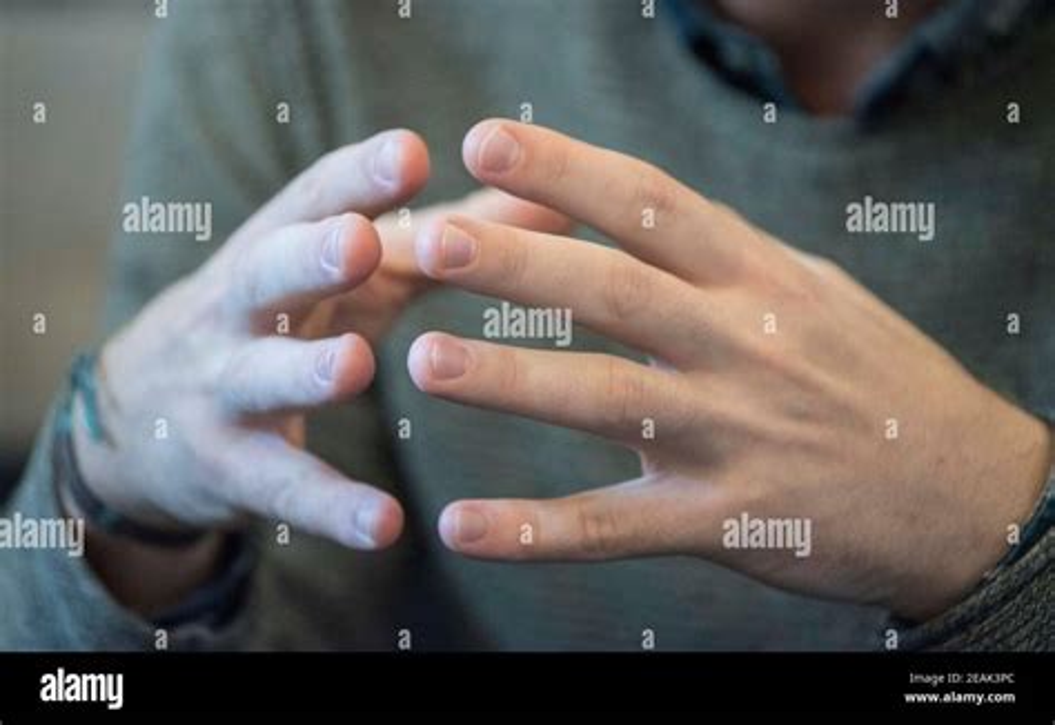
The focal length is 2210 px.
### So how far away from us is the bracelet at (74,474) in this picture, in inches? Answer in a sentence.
As far as I can tell, the bracelet at (74,474) is 28.2 inches from the camera.

